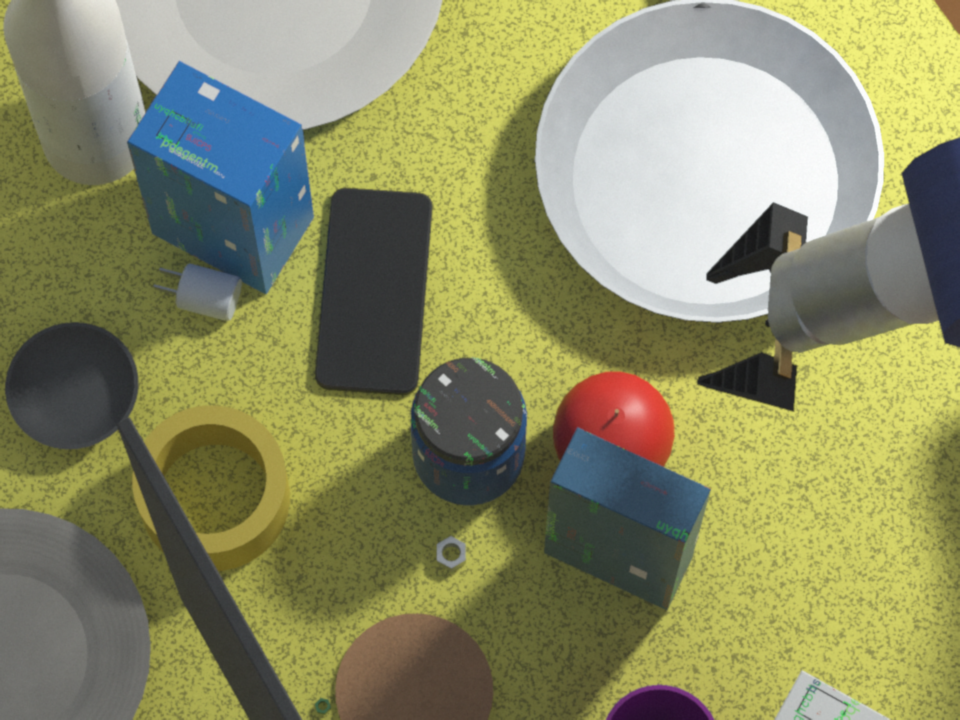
<question>How far is the nut located at column 455, row 544 from where the picture was taken?</question>
<answer>The depth of the nut located at column 455, row 544 is 206cm.</answer>
<question>Is the plug located at column 205, row 291 further back in the scene than the surface at column 791, row 291? Write 1 for yes and 0 for no.</question>
<answer>1</answer>
<question>Looking at this photo, what's the depth of the surface at column 628, row 251?</question>
<answer>Relative to the camera, the surface at column 628, row 251 sits at a depth of 213cm.</answer>
<question>Camera-to-box located at column 222, row 176 range?</question>
<answer>The box located at column 222, row 176 sits 197cm from the camera.</answer>
<question>What is the distance between the camera and the jar located at column 468, row 431?</question>
<answer>Relative to the camera, the jar located at column 468, row 431 sits at a depth of 198cm.</answer>
<question>Work out how far the nut located at column 455, row 544 is from the plug located at column 205, row 291.</question>
<answer>The straight-line distance between the nut located at column 455, row 544 and the plug located at column 205, row 291 is 24cm.</answer>
<question>Camera distance of the surface at column 475, row 328?</question>
<answer>In this image, the depth of the surface at column 475, row 328 is roughly 211cm.</answer>
<question>I'd like the distance from the camera to the surface at column 83, row 348.</question>
<answer>The estimated depth of the surface at column 83, row 348 from the camera is 210cm.</answer>
